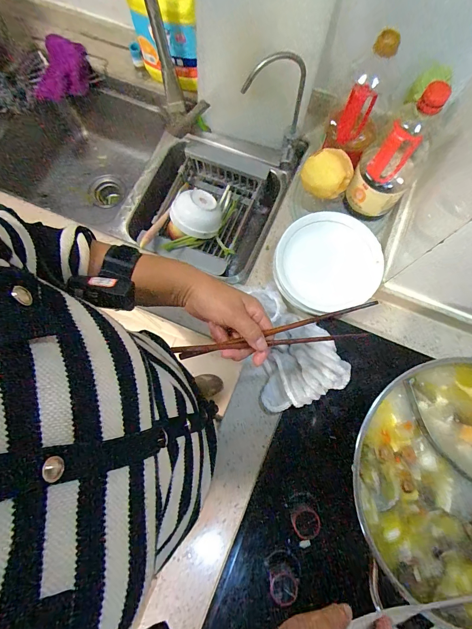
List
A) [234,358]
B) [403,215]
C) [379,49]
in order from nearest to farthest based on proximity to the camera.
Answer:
1. [234,358]
2. [379,49]
3. [403,215]

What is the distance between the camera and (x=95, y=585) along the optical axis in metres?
0.193

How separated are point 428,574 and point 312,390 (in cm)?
26.7

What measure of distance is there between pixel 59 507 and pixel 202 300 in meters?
0.232

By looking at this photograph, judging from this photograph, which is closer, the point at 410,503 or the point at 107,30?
the point at 410,503

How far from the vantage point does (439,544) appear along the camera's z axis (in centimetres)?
40.4

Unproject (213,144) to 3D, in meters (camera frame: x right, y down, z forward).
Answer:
(-0.055, -0.415, 0.766)

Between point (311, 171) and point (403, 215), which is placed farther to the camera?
point (403, 215)

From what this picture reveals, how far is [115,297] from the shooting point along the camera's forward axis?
34.5cm

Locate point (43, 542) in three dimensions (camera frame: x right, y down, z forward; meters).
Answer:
(-0.112, 0.133, 0.183)

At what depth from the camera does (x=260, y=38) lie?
0.691 meters

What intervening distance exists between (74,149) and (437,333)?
1.080 m

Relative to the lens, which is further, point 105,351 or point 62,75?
point 62,75

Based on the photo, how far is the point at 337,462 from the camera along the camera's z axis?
536 mm

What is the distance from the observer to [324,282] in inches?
23.11

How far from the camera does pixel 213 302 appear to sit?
36.7 centimetres

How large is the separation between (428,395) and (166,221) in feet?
2.022

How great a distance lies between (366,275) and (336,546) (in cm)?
45.2

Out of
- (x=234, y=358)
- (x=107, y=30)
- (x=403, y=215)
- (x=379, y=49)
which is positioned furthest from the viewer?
(x=107, y=30)

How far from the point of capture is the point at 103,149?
976 mm

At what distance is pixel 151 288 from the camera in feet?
1.229

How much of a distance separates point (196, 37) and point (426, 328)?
0.755m

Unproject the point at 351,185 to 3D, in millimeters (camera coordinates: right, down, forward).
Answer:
(224, -249, 608)
